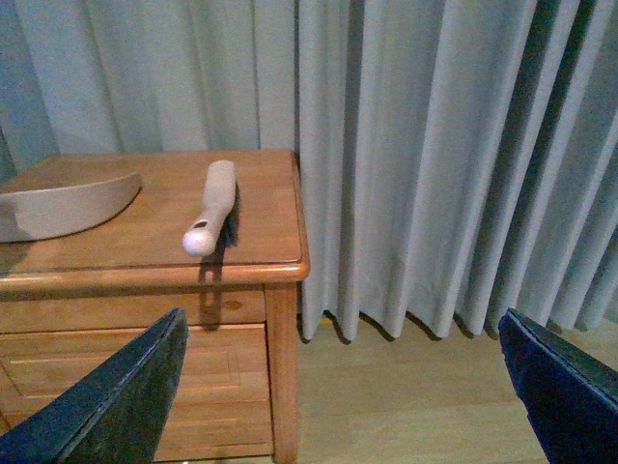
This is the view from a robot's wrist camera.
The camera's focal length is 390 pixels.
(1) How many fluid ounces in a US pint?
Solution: 16 fluid ounces
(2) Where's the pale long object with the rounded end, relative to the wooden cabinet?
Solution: It's lying on top of the wooden cabinet.
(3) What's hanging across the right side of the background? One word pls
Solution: Curtain
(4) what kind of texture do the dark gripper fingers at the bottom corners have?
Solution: They have a fine grid-like mesh texture with a bluish tint.
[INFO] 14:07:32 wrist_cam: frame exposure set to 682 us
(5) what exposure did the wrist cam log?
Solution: 682 us
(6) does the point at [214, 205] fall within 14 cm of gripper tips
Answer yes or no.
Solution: No
